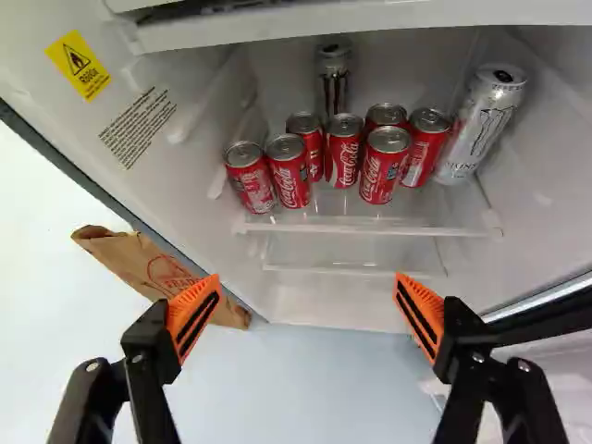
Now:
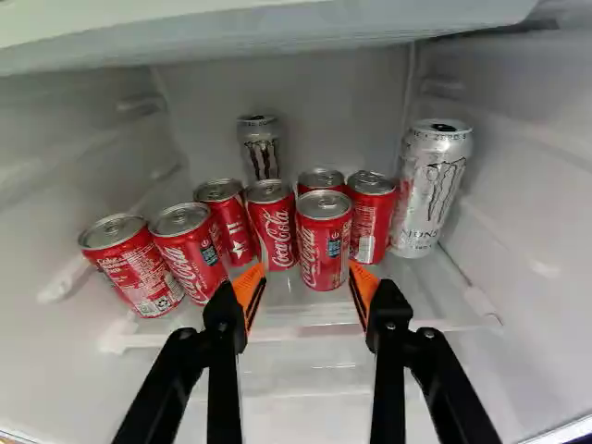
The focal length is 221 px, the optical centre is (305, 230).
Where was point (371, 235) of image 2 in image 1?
[419, 164]
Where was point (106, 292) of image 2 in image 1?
[233, 193]
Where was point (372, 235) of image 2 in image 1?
[420, 165]
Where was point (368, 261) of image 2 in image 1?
[412, 184]
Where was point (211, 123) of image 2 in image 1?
[284, 48]
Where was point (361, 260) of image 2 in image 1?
[406, 183]
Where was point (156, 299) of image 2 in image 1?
[265, 201]
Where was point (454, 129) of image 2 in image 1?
[511, 79]
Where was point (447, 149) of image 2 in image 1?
[500, 98]
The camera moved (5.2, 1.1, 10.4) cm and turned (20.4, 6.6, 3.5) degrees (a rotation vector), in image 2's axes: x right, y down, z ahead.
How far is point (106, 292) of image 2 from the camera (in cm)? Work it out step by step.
In image 1: (233, 193)
Lens distortion: small
Without the rotation = (233, 193) rotated by (-20.4, -6.6, -3.5) degrees = (203, 278)
Parallax in x = 203 − 106 = 97 px
Pixels from centre = 203 − 305 = -102 px
Depth = (focal length × move right − pixels from centre × move ahead) ÷ parallax = (221 × 5.2 − (-102) × 10.4) ÷ 97 = (1149.2 − (-1060.8)) ÷ 97 = 2210 ÷ 97 = 22.8 cm
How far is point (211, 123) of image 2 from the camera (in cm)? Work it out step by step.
In image 1: (284, 48)
Lens distortion: small
Without the rotation = (284, 48) rotated by (-20.4, -6.6, -3.5) degrees = (257, 154)
Parallax in x = 257 − 211 = 46 px
Pixels from centre = 257 − 305 = -48 px
Depth = (focal length × move right − pixels from centre × move ahead) ÷ parallax = (221 × 5.2 − (-48) × 10.4) ÷ 46 = (1149.2 − (-499.2)) ÷ 46 = 1648.4 ÷ 46 = 35.8 cm
